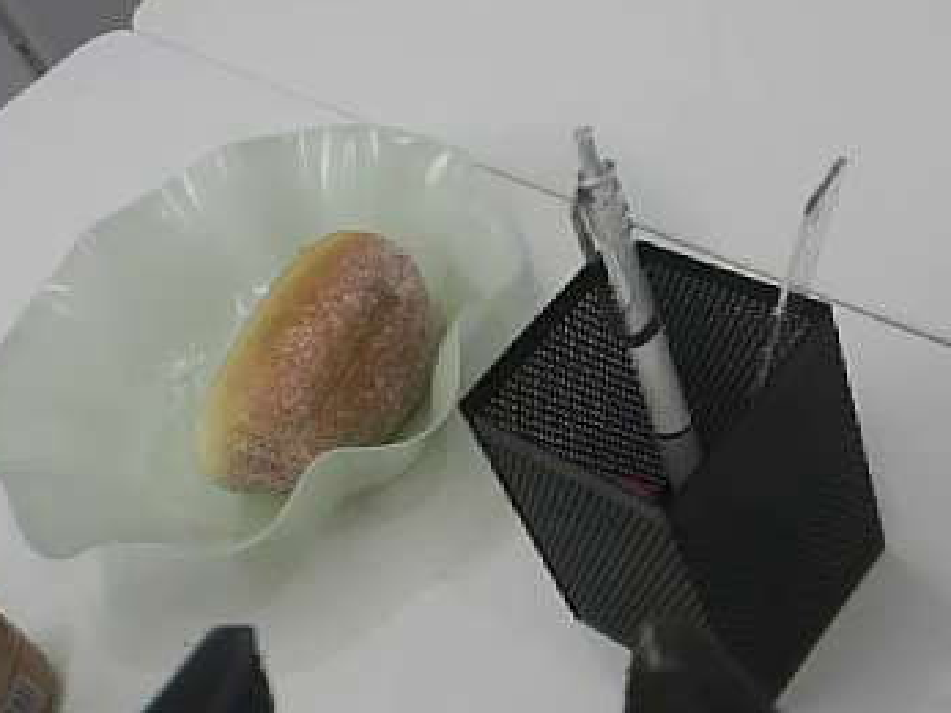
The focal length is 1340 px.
> If something struck the pen holder located at (755,552) on its right as seen in the photo, would the pen holder located at (755,552) move toward the middle or the edge of the frame?
the middle
> If this picture were projected onto a screen, which side would the pen holder located at (755,552) be on for the audience in front: left or right?
right
